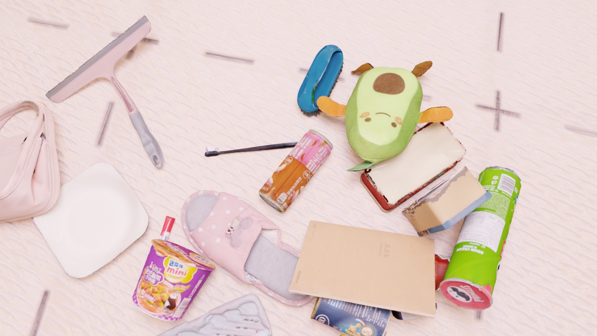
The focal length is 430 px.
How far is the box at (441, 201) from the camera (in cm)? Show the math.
Edge pixels: (414, 228), (479, 182)
Actual size parallel to the image plane ≈ 12.4 cm
Apparent size = √((479 − 414)² + (228 − 182)²) = 80 px
Distance = focal length × actual size / apparent size = 430 × 12.4 / 80 = 66.7 cm
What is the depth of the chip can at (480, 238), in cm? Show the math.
Edge pixels: (497, 166), (462, 307)
Actual size parallel to the image plane ≈ 22.7 cm
Apparent size = √((497 − 462)² + (307 − 166)²) = 145 px
Distance = focal length × actual size / apparent size = 430 × 22.7 / 145 = 67.3 cm
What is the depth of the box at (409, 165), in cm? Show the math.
Edge pixels: (371, 196), (454, 136)
Actual size parallel to the image plane ≈ 17.6 cm
Apparent size = √((454 − 371)² + (196 − 136)²) = 102 px
Distance = focal length × actual size / apparent size = 430 × 17.6 / 102 = 74.2 cm
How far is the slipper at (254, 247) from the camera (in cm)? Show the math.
Edge pixels: (181, 210), (312, 297)
Actual size parallel to the image plane ≈ 26.3 cm
Apparent size = √((312 − 181)² + (297 − 210)²) = 157 px
Distance = focal length × actual size / apparent size = 430 × 26.3 / 157 = 72.0 cm
